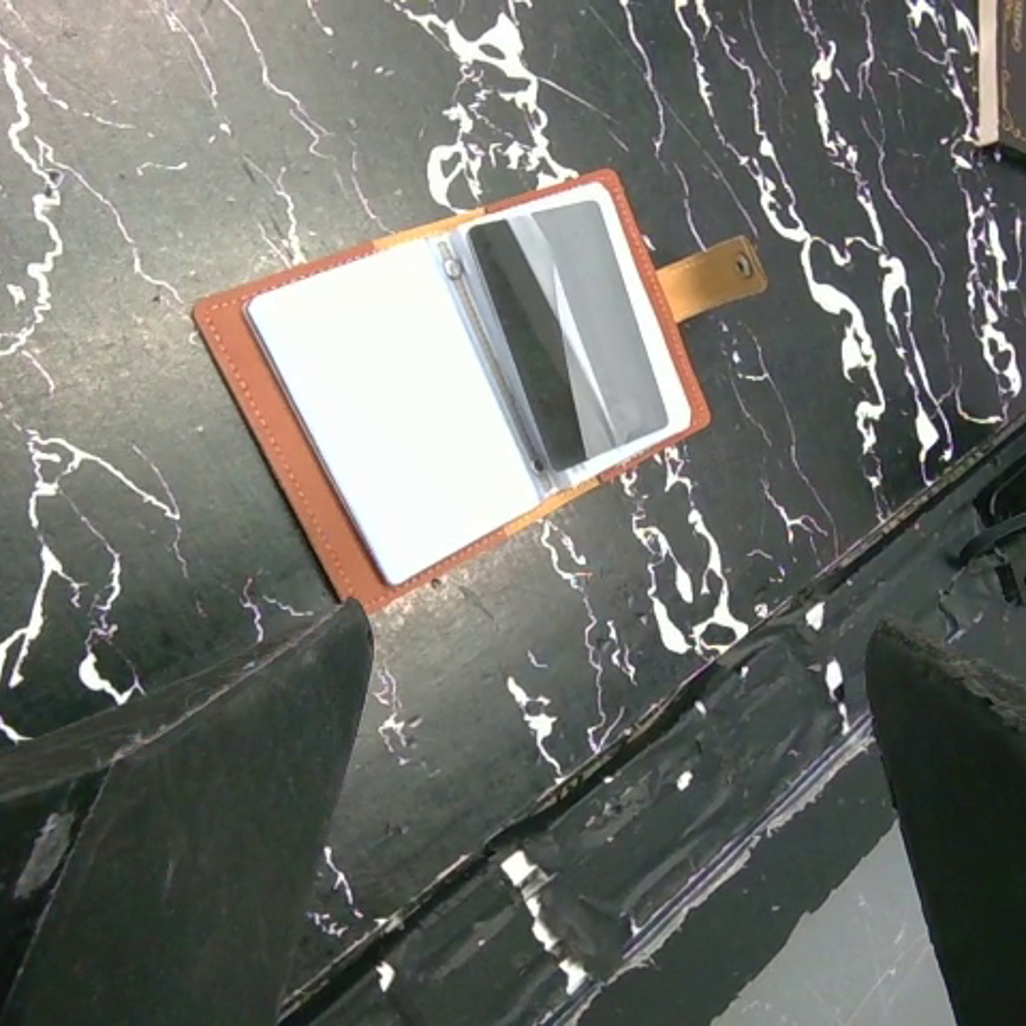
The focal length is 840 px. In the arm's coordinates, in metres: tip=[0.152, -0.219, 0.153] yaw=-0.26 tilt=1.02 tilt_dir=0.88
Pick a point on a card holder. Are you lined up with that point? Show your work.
Card holder: at (287, 439)
Going straight down, the gripper lands at: (378, 585)
Error right in the picture ≈ -0.027 m
Error up in the picture ≈ 0.044 m
Picture right, in the arm's axes = (cos(yaw), sin(yaw)) = (cos(-0.26), sin(-0.26)) = (0.966, -0.257)
Picture up, in the arm's axes = (-sin(yaw), cos(yaw)) = (0.257, 0.966)
Move = error right × picture right + error up × picture up = -0.027 × (0.966, -0.257) + 0.044 × (0.257, 0.966) = (-0.015, 0.049) m
Target = tip + move = (0.152, -0.219) + (-0.015, 0.049) = (0.137, -0.170) m
Distance to move = √((-0.015)² + 0.049²) = 0.051 m
Lined up (within 0.02 m)? 0.051 ≥ 0.02, so no
